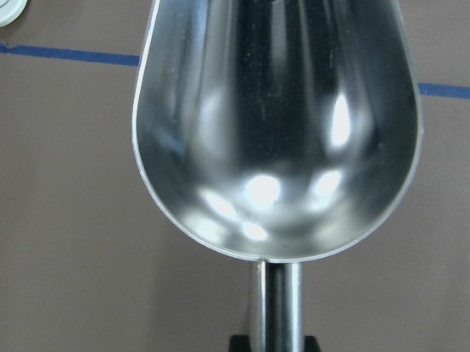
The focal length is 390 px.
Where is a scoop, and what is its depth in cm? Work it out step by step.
Location: (276, 125)
Opposite edges: (134, 148), (418, 148)
Size in pixels = 418 − 134 = 284 px
Real size ≈ 10.3 cm
Distance = focal length × real size ÷ size in pixels = 390 × 10.3 ÷ 284 = 14.1 cm
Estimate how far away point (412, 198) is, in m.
0.31
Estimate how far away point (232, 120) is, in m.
0.15
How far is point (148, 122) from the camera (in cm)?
14.6
